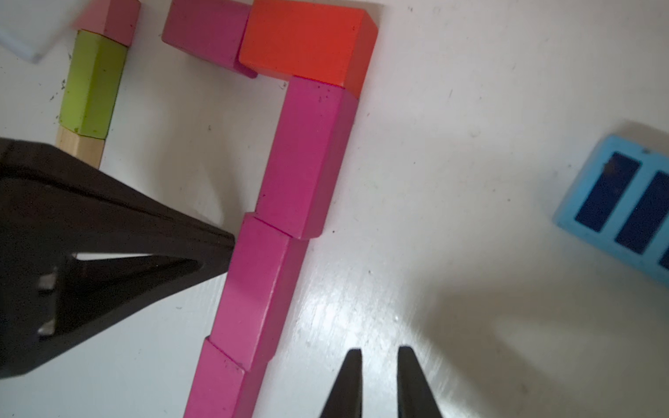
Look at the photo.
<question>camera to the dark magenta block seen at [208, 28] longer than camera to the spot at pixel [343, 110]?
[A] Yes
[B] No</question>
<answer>A</answer>
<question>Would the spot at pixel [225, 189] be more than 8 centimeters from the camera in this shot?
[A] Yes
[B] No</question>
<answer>A</answer>
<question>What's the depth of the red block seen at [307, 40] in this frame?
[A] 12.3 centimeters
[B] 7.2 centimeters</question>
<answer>A</answer>
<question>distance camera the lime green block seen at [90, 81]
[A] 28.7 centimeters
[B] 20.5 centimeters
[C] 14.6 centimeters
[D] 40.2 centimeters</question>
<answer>B</answer>
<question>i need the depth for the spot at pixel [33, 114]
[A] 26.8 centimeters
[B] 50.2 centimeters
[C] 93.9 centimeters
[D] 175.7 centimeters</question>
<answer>A</answer>
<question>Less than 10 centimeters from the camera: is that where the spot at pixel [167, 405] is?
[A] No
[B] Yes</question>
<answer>A</answer>
